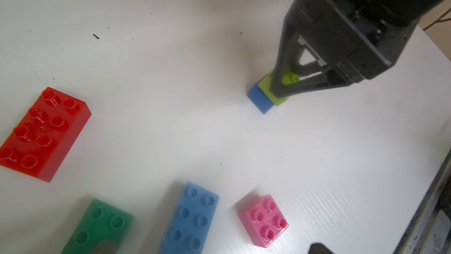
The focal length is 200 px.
If the green brick located at x=104, y=224 were pushed toward the right edge of the photo, would it get horizontally farther from the pink brick located at x=263, y=219? Return JSON.
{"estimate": "no"}

Does dragging the green brick located at x=104, y=224 rightward take it away from the middle of the image? Return JSON.
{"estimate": "no"}

